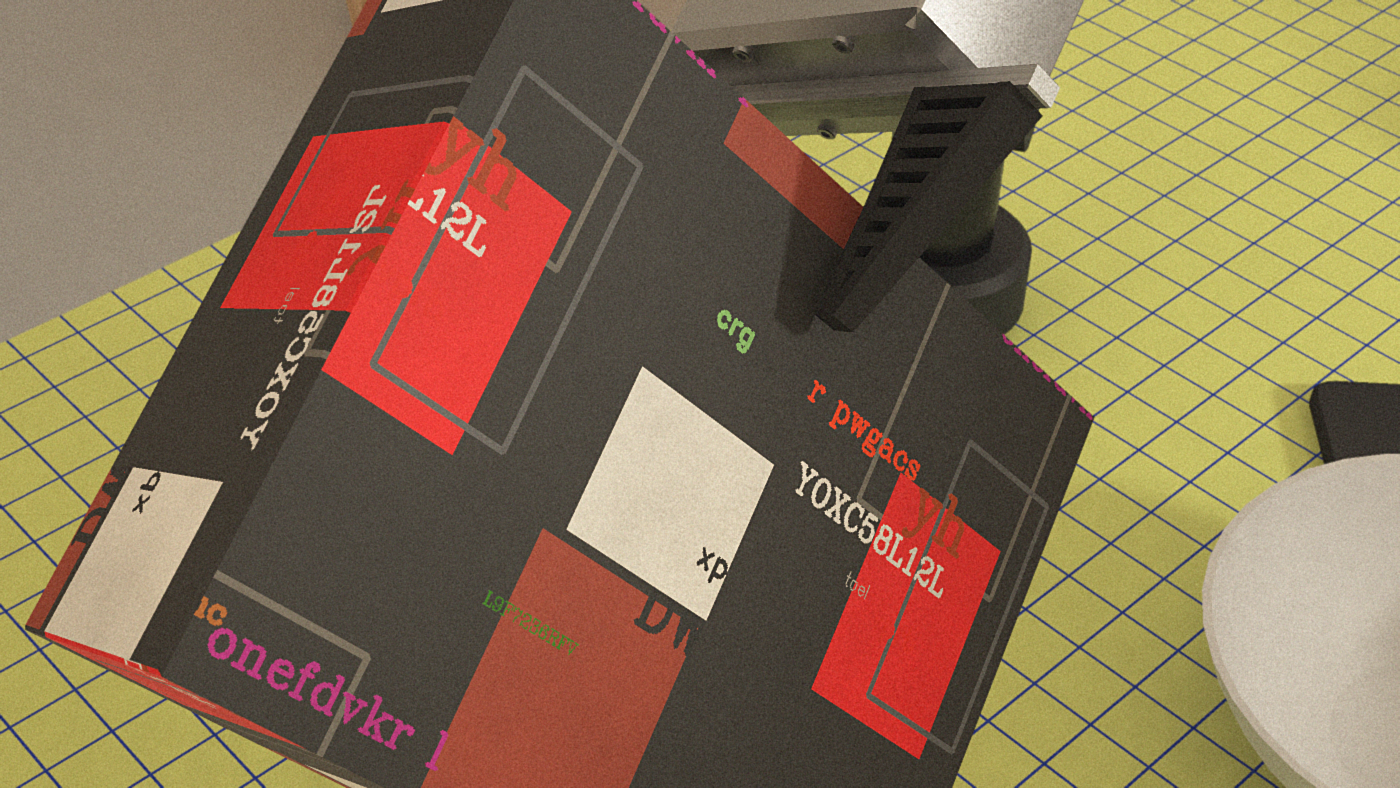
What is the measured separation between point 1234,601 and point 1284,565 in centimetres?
3.3

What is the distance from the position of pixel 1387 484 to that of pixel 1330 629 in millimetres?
54

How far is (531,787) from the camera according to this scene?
1.233ft

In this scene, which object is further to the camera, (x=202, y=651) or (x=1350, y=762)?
(x=1350, y=762)

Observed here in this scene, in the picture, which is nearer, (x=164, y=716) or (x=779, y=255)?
(x=779, y=255)

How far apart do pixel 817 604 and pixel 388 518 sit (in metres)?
0.111

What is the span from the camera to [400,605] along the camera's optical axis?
355 mm

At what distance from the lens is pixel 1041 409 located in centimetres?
47.1

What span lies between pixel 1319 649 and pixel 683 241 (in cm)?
37.3

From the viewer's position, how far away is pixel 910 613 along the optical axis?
444 mm

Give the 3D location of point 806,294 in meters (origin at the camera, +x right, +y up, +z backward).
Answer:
(0.023, 0.021, -0.418)

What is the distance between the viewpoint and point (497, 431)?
36.7cm

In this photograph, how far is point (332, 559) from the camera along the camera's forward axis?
345 mm

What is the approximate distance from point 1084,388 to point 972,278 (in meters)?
0.064

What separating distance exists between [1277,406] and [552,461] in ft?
1.582

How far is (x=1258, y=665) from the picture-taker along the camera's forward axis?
653 millimetres

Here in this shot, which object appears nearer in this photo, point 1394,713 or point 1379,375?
point 1394,713

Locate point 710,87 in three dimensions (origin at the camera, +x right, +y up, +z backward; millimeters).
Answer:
(2, 62, -398)

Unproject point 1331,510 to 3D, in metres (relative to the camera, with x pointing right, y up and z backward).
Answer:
(0.220, -0.041, -0.678)

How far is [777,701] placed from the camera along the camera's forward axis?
418 millimetres

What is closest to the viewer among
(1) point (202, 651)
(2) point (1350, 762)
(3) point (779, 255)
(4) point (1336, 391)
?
(1) point (202, 651)

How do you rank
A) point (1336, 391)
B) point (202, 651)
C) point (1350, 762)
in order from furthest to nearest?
point (1336, 391) → point (1350, 762) → point (202, 651)

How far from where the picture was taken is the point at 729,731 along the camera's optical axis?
409mm
